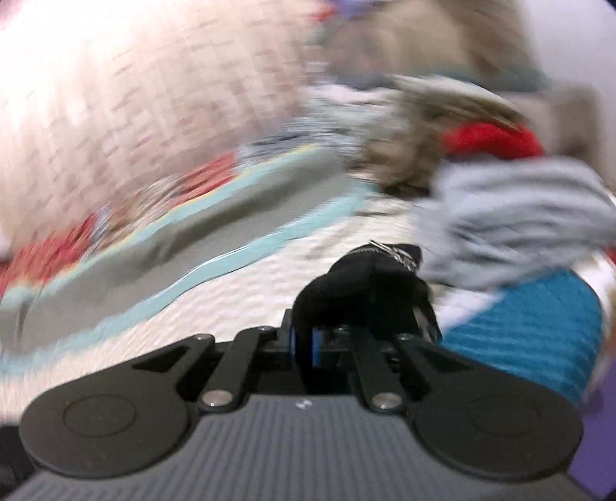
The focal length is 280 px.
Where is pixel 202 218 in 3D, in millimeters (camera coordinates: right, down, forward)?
(-245, -71, 691)

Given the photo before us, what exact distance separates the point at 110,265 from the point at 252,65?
118.7 cm

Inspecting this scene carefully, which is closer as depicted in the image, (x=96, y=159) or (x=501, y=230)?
(x=501, y=230)

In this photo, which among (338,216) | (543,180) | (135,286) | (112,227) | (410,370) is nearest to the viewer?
(410,370)

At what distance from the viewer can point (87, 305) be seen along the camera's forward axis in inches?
25.68

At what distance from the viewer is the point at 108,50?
99.5 cm

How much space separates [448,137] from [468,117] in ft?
0.151

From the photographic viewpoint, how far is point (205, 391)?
0.058 meters

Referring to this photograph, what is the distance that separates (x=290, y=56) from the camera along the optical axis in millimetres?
1293

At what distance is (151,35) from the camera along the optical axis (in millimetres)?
1048

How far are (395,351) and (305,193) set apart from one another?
0.601m

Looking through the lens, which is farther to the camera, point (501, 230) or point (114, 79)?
point (114, 79)

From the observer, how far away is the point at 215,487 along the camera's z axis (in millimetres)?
32

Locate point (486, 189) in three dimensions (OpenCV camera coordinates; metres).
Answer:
(0.178, -0.055, 0.230)

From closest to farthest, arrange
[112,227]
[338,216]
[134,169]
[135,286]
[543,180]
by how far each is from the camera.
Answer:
[543,180] < [338,216] < [135,286] < [112,227] < [134,169]

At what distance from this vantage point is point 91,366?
0.396 meters

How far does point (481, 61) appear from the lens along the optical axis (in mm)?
475

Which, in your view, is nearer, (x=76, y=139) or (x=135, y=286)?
(x=135, y=286)

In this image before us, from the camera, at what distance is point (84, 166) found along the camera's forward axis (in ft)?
3.767

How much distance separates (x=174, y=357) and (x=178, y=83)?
152.5 cm

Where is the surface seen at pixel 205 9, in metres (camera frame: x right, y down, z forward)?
(-0.499, -1.255, 1.071)

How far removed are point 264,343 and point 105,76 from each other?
1.663 meters

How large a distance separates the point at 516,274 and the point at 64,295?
3.488 feet
